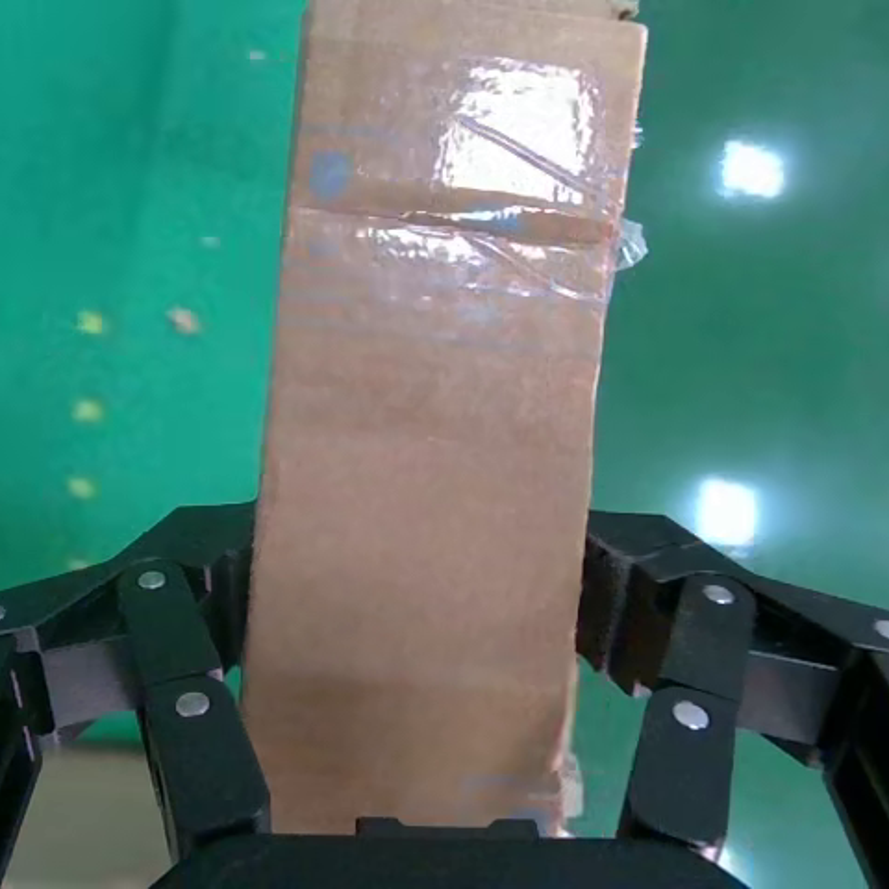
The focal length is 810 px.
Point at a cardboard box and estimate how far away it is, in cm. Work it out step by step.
Location: (465, 125)
Endpoints: (271, 398), (592, 430)
Apparent size = √((592 − 271)² + (430 − 398)²) = 323 px
True size ≈ 4.9 cm
Distance from the camera = focal length × true size / apparent size = 810 × 4.9 / 323 = 12.3 cm
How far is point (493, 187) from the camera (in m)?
0.120
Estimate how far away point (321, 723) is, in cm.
12.6
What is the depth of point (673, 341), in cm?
60.6
